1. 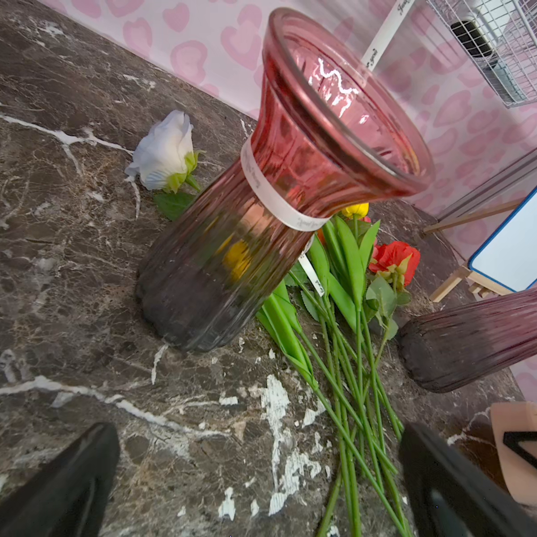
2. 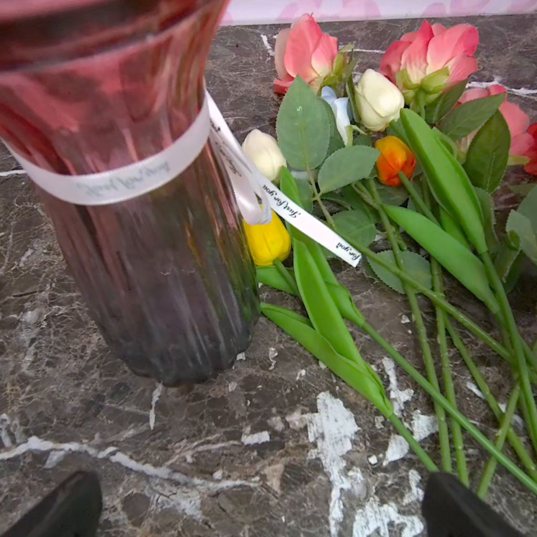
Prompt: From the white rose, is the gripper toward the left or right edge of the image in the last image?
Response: Left

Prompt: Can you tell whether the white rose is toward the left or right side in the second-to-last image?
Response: Left

